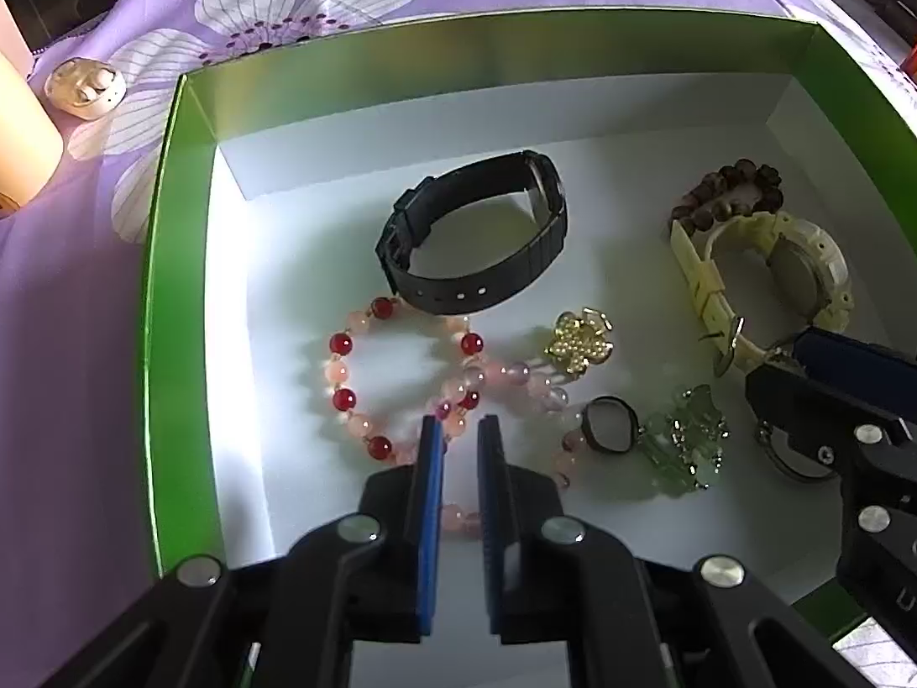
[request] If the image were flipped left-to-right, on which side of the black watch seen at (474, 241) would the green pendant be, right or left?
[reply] left
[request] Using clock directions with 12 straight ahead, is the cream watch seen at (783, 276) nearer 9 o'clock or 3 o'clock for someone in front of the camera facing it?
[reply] 9 o'clock
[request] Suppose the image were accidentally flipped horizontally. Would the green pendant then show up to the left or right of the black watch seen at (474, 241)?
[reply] left
